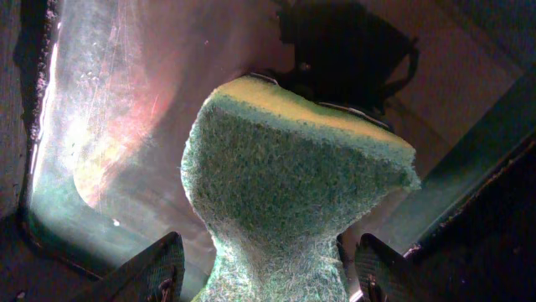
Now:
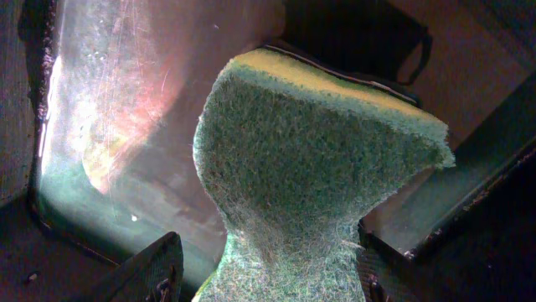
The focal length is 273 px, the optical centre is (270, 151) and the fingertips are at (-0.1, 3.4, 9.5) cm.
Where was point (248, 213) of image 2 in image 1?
[234, 232]
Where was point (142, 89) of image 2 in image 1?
[133, 111]
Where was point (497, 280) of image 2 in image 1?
[470, 294]
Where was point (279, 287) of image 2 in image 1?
out of view
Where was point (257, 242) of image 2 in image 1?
[243, 260]
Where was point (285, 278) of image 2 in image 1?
[268, 295]
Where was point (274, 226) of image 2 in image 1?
[257, 246]
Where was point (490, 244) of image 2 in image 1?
[463, 261]
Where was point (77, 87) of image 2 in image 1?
[70, 109]
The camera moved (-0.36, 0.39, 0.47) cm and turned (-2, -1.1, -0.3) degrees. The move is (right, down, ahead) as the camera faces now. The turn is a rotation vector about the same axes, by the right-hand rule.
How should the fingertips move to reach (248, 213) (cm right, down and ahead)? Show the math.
Same point in image 1: (234, 232)
Lens distortion: small
Corrected for the turn = (234, 232) rotated by (2, 1.1, 0.3) degrees = (239, 221)
Shift in x = 239 - 248 = -9 px, too small to triangulate
Depth ~ 8.3 cm
Right of the camera = (x - centre x) * depth / focal length = (248 - 270) * 8.3 / 273 = -0.7 cm
Down from the camera = (y - centre y) * depth / focal length = (213 - 151) * 8.3 / 273 = 1.9 cm
Offset = (right, down, depth) - fingertips = (-0.7, 1.9, 8.3) - (-0.1, 3.4, 9.5) = (-0.6, -1.5, -1.2) cm
Between the fingers? no
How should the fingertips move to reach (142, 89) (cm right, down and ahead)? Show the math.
Same point in image 1: (133, 111)
Lens distortion: small
Corrected for the turn = (133, 111) rotated by (2, 1.1, 0.3) degrees = (139, 101)
Shift in y = 101 - 89 = 12 px
Pixels from centre = 101 - 151 = -50 px
Depth = (focal length * move down - pixels from centre * move ahead) / shift = (273 * 0.39 - (-50) * 0.47) / 12 = (106.47 - (-23.5)) / 12 = 129.97 / 12 = 10.8 cm
Right of the camera = (x - centre x) * depth / focal length = (142 - 270) * 10.8 / 273 = -5.1 cm
Down from the camera = (y - centre y) * depth / focal length = (89 - 151) * 10.8 / 273 = -2.5 cm
Offset = (right, down, depth) - fingertips = (-5.1, -2.5, 10.8) - (-0.1, 3.4, 9.5) = (-5.0, -5.9, 1.3) cm
Between the fingers? no
